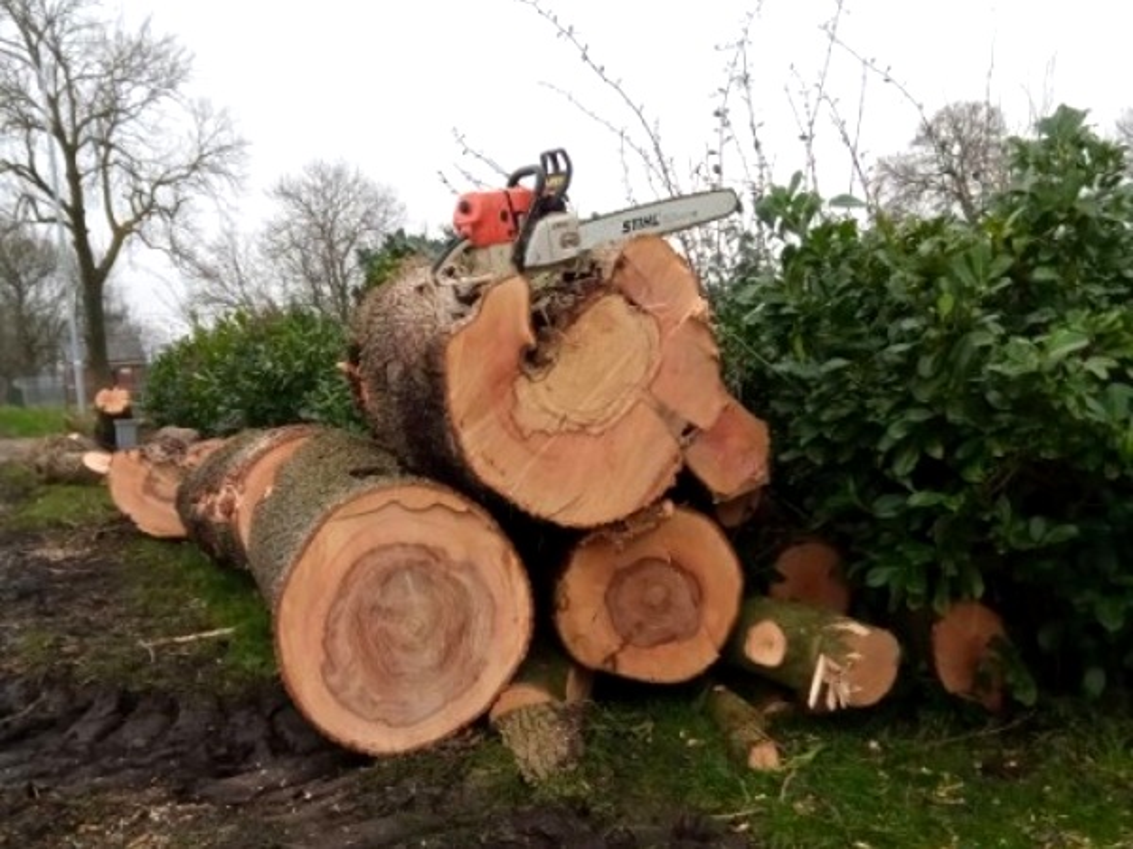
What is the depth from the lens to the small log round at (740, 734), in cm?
368.9
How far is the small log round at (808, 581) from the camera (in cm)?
413.3
